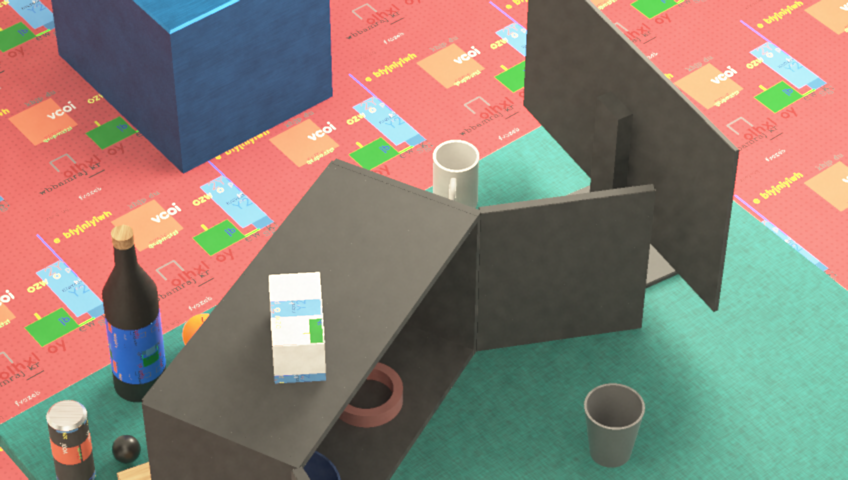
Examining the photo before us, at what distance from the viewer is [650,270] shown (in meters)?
3.509

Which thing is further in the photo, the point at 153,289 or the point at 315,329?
the point at 153,289

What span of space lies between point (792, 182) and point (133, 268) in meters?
1.858

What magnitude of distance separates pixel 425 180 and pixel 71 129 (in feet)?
2.378

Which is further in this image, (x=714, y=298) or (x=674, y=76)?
(x=674, y=76)

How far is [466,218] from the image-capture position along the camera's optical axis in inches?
125.97

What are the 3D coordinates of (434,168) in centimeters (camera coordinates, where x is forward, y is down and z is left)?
(356.3, -10.7, -1.6)

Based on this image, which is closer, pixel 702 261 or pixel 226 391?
pixel 226 391

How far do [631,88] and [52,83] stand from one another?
1.860 m

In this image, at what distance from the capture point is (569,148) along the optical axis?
3.575 meters

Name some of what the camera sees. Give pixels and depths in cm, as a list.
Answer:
- monitor (633,136): 337.7 cm
- box (297,328): 296.1 cm

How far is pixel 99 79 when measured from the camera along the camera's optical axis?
479.5cm

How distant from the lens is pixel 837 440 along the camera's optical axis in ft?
10.806

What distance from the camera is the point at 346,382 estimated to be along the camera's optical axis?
299.3 cm

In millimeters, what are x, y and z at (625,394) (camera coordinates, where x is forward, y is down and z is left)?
(3241, 211, -275)

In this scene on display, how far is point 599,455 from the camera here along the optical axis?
10.640ft

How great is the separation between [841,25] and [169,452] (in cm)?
243.3

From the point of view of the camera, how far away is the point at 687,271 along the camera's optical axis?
338.4 centimetres
